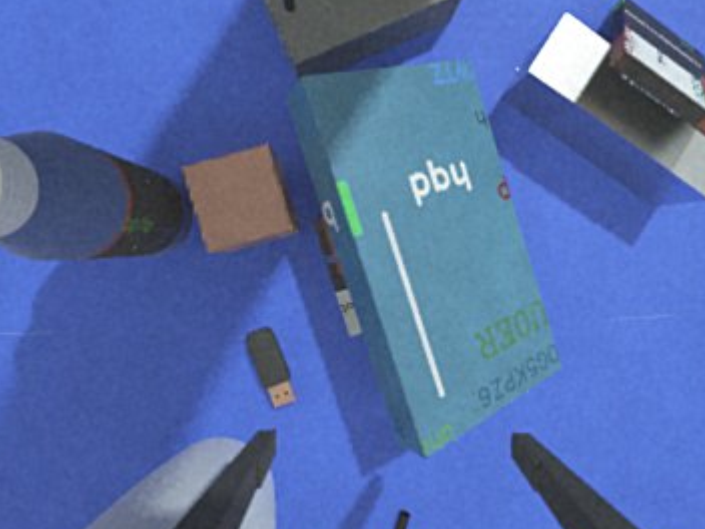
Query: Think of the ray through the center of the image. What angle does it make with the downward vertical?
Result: 3 deg
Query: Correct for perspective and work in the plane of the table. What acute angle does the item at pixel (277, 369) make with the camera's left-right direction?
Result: 69 deg
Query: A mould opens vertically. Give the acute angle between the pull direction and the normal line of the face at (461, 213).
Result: 25 deg
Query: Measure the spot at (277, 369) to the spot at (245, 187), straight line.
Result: 10 centimetres
